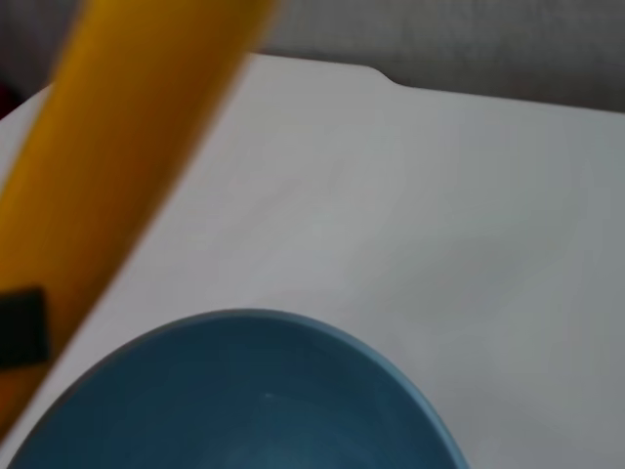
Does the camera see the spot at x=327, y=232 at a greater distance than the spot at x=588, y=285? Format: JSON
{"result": true}

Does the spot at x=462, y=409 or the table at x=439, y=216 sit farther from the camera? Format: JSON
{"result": "table at x=439, y=216"}

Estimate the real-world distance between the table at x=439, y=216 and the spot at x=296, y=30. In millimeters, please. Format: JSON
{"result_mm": 283}

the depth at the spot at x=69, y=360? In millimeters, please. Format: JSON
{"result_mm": 406}

